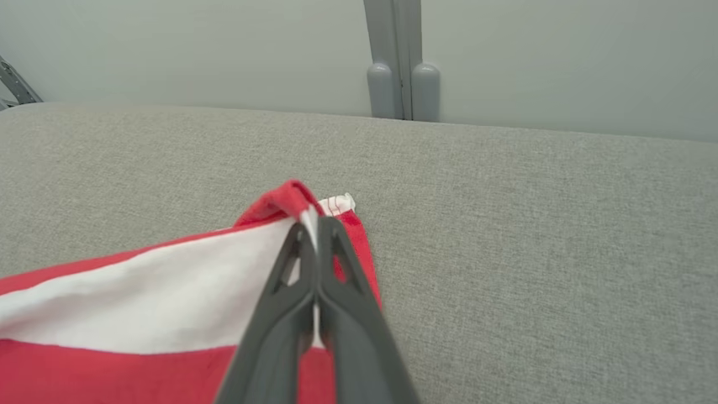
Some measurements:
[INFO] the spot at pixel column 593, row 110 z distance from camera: 58.3 centimetres
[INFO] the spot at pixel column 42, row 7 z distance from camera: 74.1 centimetres
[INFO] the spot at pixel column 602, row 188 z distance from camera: 28.9 centimetres
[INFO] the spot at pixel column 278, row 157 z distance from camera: 34.3 centimetres
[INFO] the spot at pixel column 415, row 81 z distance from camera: 62.7 centimetres
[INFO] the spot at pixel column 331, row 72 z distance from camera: 66.3 centimetres
